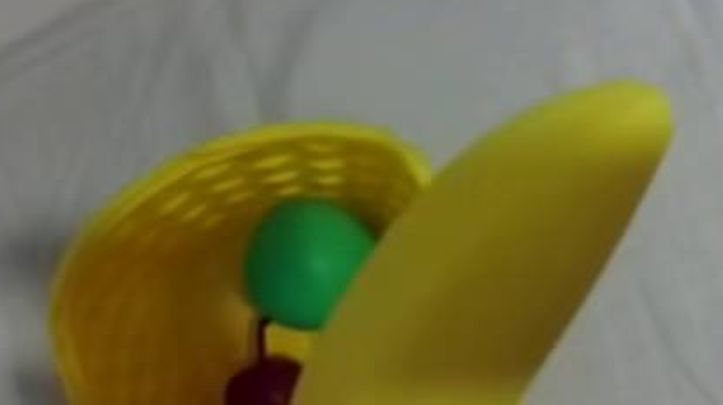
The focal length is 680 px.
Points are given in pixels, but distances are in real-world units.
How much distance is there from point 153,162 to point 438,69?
18.8 centimetres

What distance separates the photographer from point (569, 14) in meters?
0.385

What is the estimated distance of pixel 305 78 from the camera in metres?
0.411

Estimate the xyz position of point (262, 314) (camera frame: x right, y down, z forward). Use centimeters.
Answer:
(-5.2, 5.8, 35.1)

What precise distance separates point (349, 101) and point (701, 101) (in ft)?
0.698

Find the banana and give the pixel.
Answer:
[477,321]

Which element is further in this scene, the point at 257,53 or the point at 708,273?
the point at 257,53

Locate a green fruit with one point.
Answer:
(310, 259)

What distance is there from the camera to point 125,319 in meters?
0.317

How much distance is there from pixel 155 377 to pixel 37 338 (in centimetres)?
14.3

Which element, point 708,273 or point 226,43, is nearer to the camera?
point 708,273

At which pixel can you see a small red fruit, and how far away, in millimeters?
(261, 397), 348 millimeters

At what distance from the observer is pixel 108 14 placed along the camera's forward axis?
0.444 metres

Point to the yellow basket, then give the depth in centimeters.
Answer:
(134,374), 31.7 centimeters

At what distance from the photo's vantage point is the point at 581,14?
384 millimetres

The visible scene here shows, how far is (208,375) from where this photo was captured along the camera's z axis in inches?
13.93

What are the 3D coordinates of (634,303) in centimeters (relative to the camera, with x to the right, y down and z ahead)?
(15.5, 5.6, 36.1)

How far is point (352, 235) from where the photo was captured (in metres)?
0.338

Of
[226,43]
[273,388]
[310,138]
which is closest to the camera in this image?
[310,138]

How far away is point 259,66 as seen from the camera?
41.8 cm

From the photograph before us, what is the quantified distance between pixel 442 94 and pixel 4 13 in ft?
0.968
